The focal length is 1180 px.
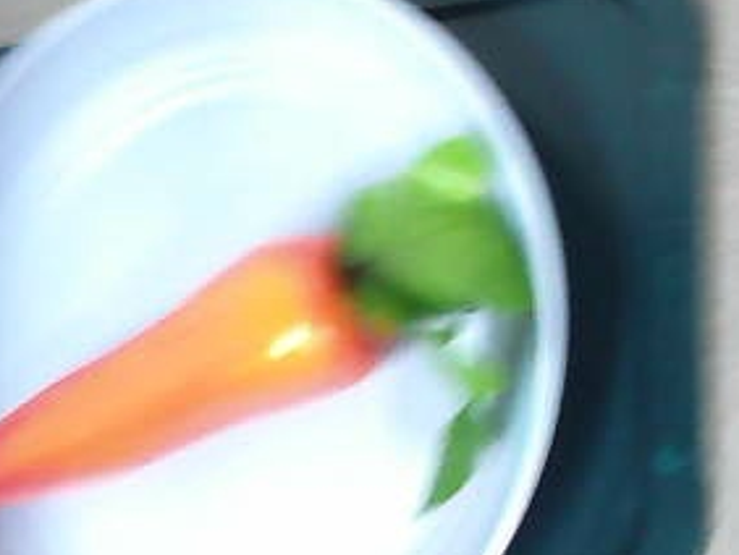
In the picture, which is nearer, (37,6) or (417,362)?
(417,362)

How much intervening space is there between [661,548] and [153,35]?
18.9 centimetres

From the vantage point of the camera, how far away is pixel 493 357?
0.266 metres

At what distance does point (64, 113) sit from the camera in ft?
1.116

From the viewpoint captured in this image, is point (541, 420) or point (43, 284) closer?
point (541, 420)

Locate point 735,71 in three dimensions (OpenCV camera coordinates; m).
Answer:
(0.087, -0.048, 0.283)

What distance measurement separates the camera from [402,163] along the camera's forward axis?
0.984 ft

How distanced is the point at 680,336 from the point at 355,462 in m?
0.088

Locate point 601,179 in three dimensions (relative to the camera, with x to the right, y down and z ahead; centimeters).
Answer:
(5.6, -2.4, 28.8)

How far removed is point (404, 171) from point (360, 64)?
4.6 cm

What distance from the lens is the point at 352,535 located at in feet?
0.973

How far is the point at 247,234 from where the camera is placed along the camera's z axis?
0.327 m

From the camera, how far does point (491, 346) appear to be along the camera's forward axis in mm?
268

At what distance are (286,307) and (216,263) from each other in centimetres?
6.2

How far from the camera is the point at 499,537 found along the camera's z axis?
25.3cm

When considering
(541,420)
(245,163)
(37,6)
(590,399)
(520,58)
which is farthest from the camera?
(37,6)

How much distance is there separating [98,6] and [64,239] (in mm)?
65

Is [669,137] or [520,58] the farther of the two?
[520,58]

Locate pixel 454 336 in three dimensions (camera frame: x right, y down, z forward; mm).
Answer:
(20, 14, 273)

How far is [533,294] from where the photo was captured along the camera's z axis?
0.257m

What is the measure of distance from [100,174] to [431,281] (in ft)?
0.407

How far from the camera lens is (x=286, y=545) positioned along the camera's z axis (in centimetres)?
30.4

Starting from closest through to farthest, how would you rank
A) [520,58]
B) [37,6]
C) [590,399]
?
[590,399], [520,58], [37,6]
